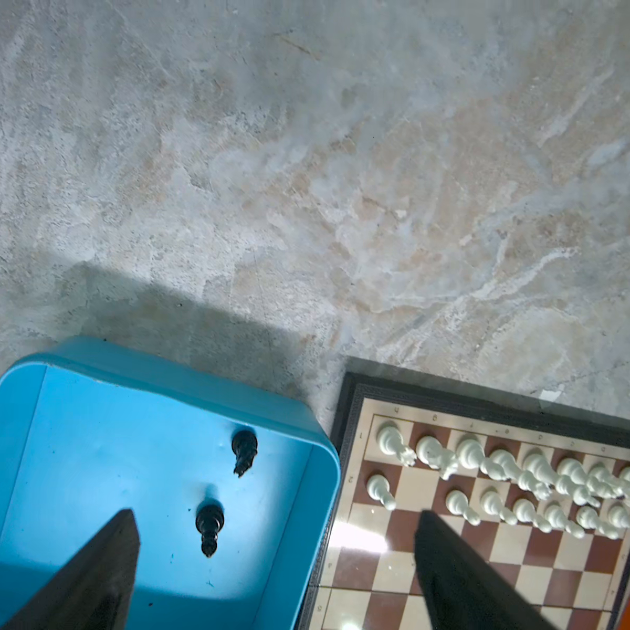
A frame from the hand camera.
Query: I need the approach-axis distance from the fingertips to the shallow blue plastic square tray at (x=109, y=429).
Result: 12.0 centimeters
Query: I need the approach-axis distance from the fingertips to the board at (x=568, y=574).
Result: 11.1 centimeters
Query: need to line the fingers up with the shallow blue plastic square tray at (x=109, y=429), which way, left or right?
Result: left
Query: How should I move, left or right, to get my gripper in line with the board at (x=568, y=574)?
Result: right
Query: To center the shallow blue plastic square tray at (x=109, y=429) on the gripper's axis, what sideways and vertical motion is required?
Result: left by 10.7 centimeters, down by 7.5 centimeters
